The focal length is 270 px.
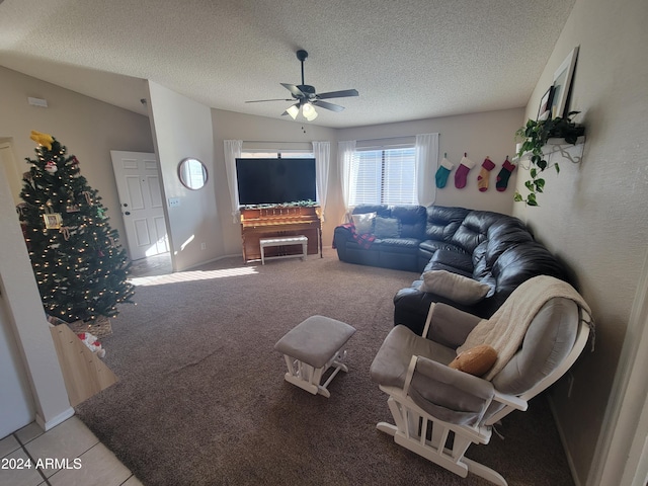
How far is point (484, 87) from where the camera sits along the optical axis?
3096mm

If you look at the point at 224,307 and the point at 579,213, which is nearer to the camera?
the point at 579,213

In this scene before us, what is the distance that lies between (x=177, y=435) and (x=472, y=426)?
1.54 m

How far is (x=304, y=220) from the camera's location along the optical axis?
4.67m

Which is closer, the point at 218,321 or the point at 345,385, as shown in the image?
the point at 345,385

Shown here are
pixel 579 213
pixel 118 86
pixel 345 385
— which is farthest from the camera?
pixel 118 86

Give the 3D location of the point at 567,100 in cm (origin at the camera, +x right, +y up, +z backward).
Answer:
(165, 97, -180)

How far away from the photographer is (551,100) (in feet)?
6.75

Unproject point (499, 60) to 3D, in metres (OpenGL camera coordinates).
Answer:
(1.62, 1.68, -2.44)

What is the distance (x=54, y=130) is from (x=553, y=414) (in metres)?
6.19

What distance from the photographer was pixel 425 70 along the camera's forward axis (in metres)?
2.65

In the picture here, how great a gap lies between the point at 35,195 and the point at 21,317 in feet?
4.10

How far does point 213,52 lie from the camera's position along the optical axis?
249 centimetres

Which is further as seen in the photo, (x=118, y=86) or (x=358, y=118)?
(x=358, y=118)

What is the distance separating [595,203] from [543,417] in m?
1.25

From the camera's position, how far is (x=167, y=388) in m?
1.84

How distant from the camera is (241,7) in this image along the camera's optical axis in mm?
1850

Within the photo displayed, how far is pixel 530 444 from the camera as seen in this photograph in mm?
1406

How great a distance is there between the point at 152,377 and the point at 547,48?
414cm

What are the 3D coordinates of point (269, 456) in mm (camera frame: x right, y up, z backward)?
(-280, -1102, -1371)

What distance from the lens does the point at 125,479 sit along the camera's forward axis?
1275 mm

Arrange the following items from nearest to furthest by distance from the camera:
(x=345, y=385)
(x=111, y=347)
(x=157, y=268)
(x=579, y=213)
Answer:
1. (x=579, y=213)
2. (x=345, y=385)
3. (x=111, y=347)
4. (x=157, y=268)

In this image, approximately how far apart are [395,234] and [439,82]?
2.22 metres
